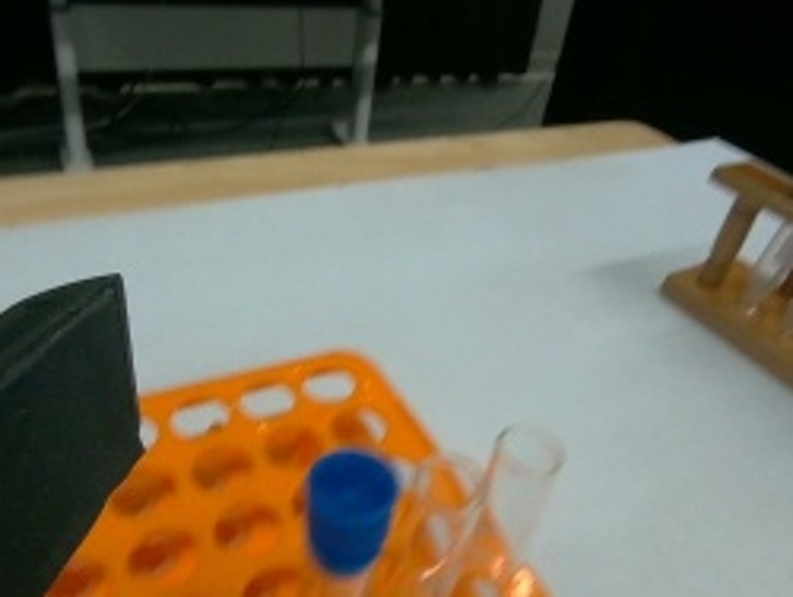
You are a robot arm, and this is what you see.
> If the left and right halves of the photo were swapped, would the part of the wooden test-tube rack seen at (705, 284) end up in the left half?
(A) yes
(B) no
A
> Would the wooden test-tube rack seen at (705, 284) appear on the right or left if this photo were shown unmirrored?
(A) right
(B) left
A
